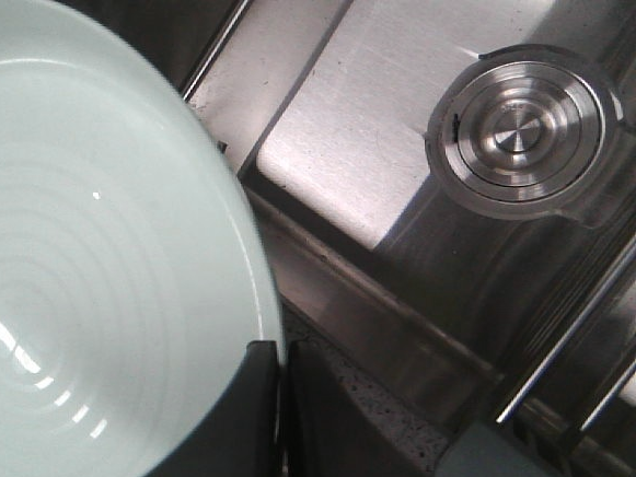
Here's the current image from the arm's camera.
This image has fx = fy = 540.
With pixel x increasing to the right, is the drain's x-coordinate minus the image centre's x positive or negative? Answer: positive
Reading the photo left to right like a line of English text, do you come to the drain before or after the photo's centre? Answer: after
